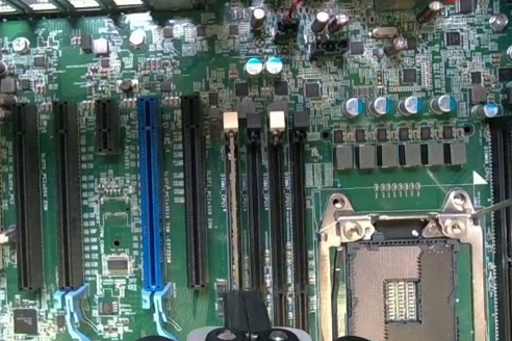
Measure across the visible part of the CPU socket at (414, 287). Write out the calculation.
Physical size ~ 7.7 cm
Endpoints: (319, 290), (484, 285)
Apparent size = sqrt((484 - 319)**2 + (290 - 285)**2) = 165 px
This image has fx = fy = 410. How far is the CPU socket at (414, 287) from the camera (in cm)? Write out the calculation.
Distance from the camera = focal length * physical size / apparent size = 410 * 7.7 / 165 = 19.1 cm
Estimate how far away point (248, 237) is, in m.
0.20
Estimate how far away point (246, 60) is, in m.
0.20
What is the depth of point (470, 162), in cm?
19.1
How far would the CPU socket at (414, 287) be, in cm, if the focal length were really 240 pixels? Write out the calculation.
Distance from the camera = focal length * physical size / apparent size = 240 * 7.7 / 165 = 11.2 cm
